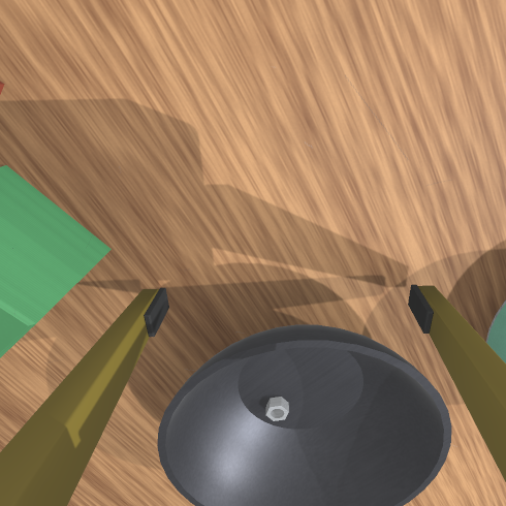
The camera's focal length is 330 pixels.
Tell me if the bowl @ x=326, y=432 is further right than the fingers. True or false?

true

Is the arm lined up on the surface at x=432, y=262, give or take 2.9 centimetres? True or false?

false

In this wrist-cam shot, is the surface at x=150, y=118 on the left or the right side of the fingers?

left

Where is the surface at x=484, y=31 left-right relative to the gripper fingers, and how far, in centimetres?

right by 6.2

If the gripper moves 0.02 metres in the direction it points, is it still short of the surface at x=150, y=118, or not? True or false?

false

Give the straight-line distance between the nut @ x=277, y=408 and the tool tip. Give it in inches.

2.4

